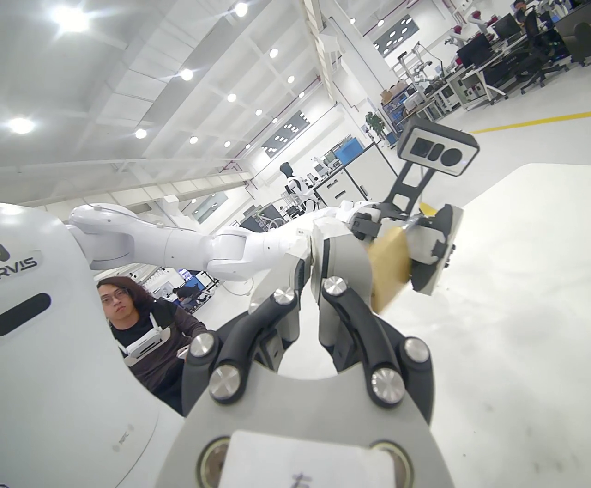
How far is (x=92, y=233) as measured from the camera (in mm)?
442

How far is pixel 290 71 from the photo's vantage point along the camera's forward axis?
16.982 ft

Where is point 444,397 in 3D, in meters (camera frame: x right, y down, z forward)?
(0.177, 0.204, 0.248)

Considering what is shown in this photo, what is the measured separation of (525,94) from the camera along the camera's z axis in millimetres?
3126

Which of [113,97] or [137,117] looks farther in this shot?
[137,117]

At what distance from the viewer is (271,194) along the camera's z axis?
20.369 ft

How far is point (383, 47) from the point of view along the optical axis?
526.7 centimetres

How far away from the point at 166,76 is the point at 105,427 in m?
4.348

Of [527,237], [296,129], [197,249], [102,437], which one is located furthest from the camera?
[296,129]

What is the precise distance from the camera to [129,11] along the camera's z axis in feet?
7.173

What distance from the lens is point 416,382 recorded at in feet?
0.209

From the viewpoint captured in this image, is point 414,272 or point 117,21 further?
point 117,21

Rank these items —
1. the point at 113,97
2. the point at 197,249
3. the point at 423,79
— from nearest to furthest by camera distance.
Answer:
the point at 197,249
the point at 113,97
the point at 423,79

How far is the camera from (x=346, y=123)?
19.447ft

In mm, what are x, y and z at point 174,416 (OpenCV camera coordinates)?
(-251, 378, 407)

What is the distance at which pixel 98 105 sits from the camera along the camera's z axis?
2.890m

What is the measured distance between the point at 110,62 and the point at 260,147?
422.2 centimetres

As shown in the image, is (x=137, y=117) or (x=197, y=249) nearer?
(x=197, y=249)

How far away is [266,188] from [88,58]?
170.10 inches

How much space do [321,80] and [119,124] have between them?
16.292 feet

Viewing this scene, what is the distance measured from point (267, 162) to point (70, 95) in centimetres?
456.2

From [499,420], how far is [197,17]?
13.972 feet

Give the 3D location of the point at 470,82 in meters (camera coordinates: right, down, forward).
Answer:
(3.317, -2.814, 3.983)
